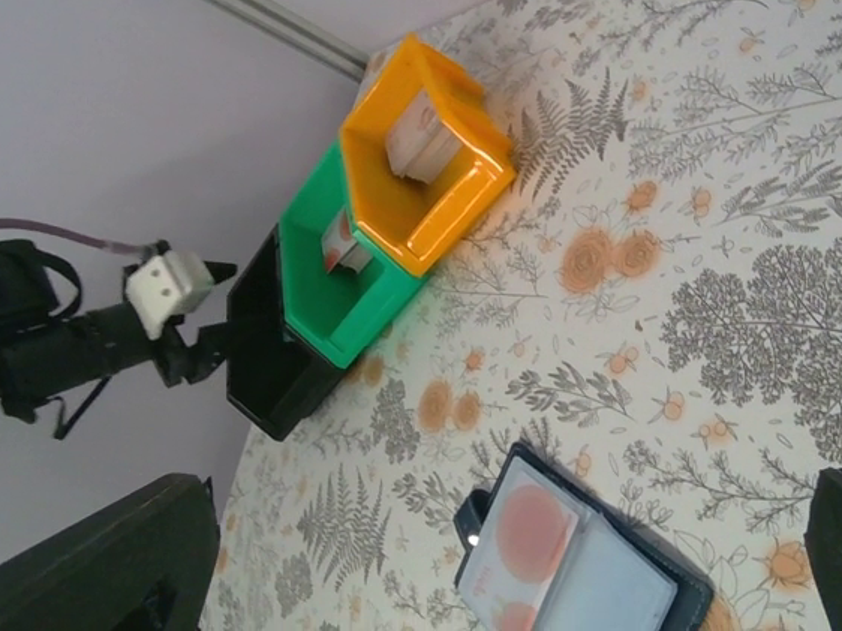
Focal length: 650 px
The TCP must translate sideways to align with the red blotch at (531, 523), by 0.8 cm right.
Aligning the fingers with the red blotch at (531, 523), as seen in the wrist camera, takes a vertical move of 22.0 cm down.
